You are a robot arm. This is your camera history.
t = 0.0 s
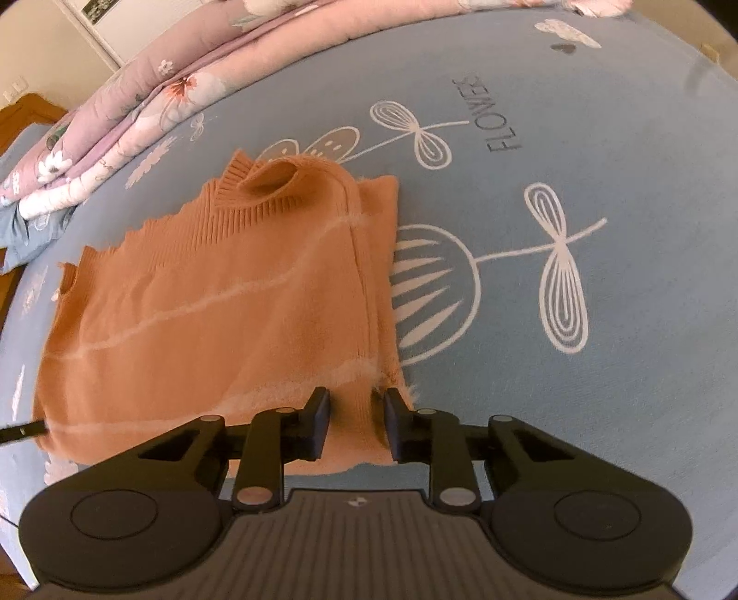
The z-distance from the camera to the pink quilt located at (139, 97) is 51.2 cm.
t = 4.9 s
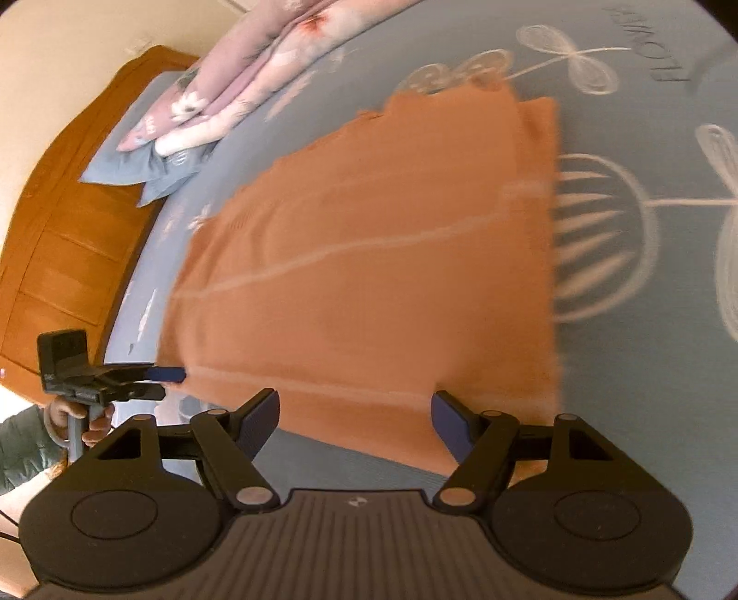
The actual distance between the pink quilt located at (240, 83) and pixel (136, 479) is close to 90.2 cm.
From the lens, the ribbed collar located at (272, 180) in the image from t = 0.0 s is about 22.5 cm away.
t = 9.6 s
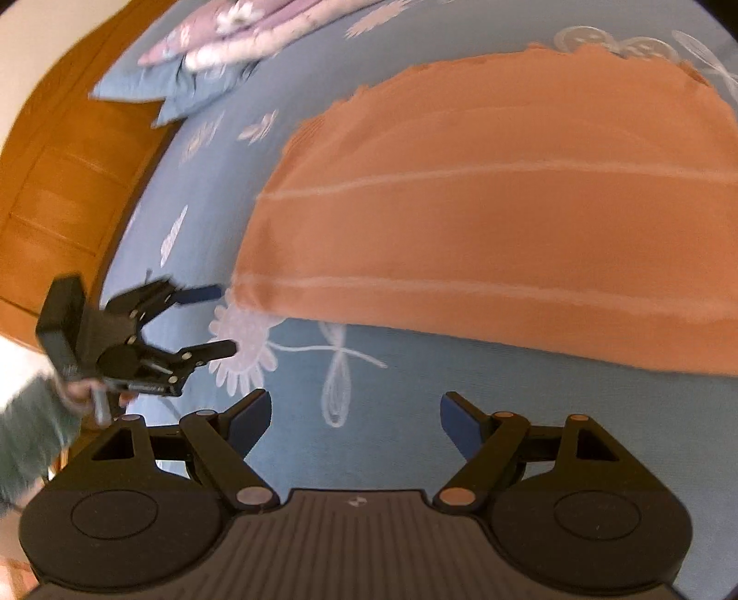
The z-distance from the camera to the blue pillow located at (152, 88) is 77.6 cm.
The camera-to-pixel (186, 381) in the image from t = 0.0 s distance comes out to 20.5 cm.
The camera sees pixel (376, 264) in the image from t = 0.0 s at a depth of 19.3 cm.
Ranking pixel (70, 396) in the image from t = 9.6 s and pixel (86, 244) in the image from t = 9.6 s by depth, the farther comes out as pixel (86, 244) in the image from t = 9.6 s.
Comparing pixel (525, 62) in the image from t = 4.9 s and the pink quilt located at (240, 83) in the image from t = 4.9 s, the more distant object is the pink quilt located at (240, 83) in the image from t = 4.9 s.
